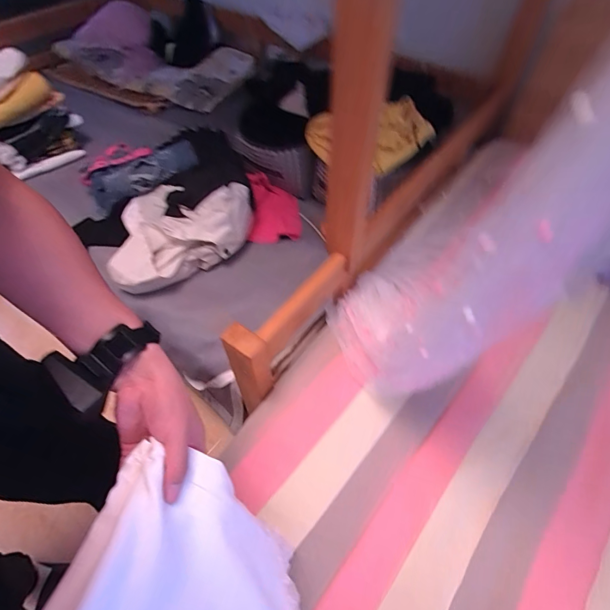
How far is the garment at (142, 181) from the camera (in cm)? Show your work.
Edges: (90, 194), (187, 140)
Real span ≈ 34.0 cm
Span in pixels = √((187 − 90)² + (194 − 140)²) = 111 px
Focal length ≈ 370 px
Depth = focal length × real span / span in pixels = 370 × 34.0 / 111 = 113.3 cm
